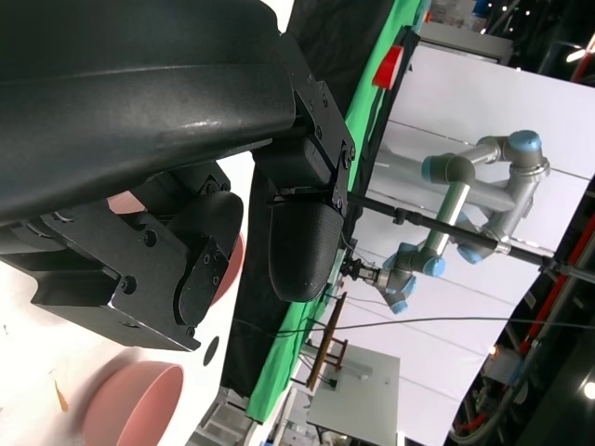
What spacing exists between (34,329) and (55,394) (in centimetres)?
8.2

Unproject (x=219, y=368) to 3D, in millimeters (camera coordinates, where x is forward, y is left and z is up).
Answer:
(772, 174, -306)

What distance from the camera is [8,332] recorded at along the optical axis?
0.243 m

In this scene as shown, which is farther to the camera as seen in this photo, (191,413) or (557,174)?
(557,174)

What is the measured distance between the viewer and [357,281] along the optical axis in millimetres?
2329

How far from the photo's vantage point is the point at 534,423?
13.366 ft

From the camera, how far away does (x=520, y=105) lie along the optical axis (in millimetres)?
1910

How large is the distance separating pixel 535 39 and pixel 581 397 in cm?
422.9

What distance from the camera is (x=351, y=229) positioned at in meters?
1.478

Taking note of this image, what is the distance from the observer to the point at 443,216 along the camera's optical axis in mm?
1442

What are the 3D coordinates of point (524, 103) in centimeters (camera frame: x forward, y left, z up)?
(190.1, -115.6, 62.4)

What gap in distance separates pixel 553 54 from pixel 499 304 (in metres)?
3.853

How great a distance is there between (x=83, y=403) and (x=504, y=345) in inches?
229.02

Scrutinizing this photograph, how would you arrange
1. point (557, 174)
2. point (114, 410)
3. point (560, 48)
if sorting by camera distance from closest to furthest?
point (114, 410), point (557, 174), point (560, 48)

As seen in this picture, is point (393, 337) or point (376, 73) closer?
point (376, 73)

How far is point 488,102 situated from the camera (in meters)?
1.951

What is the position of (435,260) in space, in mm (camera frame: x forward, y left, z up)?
(1325, -478, -135)

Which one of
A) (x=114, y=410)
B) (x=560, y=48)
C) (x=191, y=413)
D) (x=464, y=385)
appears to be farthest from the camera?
(x=560, y=48)

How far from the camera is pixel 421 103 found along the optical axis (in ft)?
6.740

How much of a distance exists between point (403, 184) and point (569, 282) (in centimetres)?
352.9

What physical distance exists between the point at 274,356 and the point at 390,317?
146.5 centimetres

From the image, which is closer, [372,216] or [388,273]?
[388,273]

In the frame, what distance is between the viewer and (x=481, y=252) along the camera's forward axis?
170.2 cm
